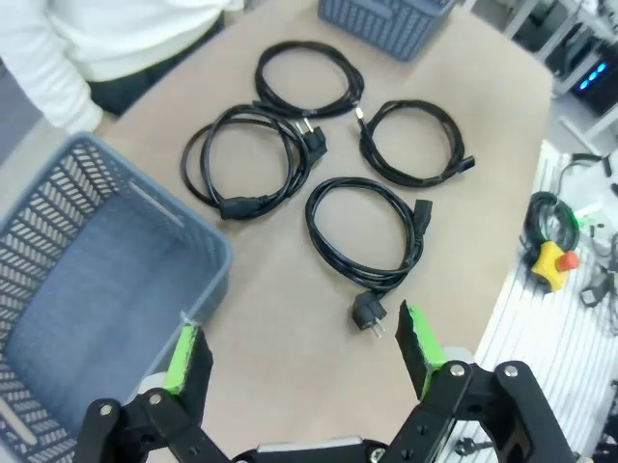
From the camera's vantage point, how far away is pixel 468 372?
9.2 cm

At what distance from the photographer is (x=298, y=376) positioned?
37.7 cm

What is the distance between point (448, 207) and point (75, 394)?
1.818 feet

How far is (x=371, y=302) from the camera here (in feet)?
1.282

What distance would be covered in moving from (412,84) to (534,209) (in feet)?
1.299

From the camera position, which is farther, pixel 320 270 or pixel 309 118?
pixel 309 118

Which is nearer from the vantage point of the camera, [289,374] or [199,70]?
[289,374]

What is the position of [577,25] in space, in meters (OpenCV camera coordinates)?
(1.720, -1.361, 1.456)

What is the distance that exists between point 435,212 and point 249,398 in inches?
13.55

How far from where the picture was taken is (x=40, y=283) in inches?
13.62

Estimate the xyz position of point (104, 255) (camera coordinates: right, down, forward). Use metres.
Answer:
(-0.253, 0.022, 0.381)

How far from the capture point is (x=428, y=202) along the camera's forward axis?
1.438 feet

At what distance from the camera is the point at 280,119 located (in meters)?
0.445

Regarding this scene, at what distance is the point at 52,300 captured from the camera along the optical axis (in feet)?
1.145

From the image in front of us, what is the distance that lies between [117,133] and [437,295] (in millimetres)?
498

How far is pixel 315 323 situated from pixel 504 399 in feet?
1.066

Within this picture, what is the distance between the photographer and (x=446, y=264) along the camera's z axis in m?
0.450

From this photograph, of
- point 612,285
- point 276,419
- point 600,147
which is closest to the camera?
point 276,419

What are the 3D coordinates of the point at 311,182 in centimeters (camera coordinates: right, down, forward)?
(0.1, -7.1, 45.6)

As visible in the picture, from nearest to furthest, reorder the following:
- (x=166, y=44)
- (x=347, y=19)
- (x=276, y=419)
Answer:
(x=276, y=419), (x=166, y=44), (x=347, y=19)

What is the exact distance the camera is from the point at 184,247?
401mm

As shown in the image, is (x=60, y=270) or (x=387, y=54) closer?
(x=60, y=270)

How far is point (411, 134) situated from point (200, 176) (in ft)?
1.043
